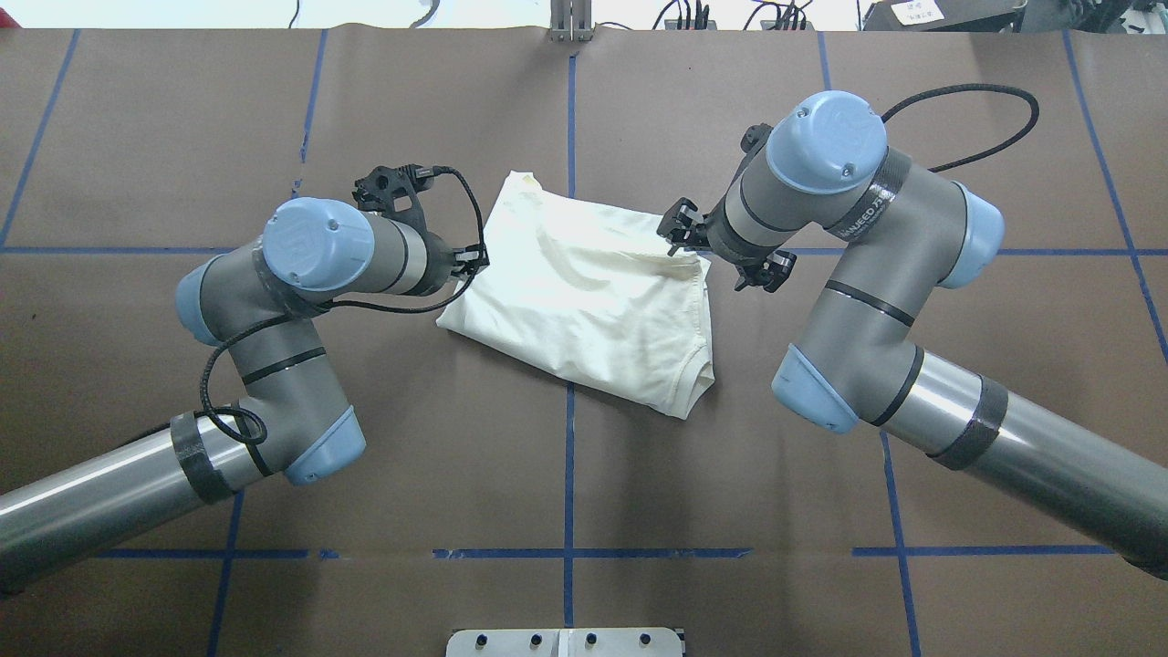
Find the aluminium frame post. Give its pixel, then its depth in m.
(570, 21), 0.991 m
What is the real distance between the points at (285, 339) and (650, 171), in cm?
57.6
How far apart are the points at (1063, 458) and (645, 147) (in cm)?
67.2
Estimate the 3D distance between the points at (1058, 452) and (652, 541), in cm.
42.8
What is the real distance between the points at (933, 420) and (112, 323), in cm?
97.5
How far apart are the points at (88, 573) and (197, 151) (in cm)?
58.4
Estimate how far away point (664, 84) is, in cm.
100.1
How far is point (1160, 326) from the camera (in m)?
0.865
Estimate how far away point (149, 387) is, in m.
0.821
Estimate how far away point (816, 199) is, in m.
0.500
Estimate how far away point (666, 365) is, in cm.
81.6
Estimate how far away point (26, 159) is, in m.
0.936
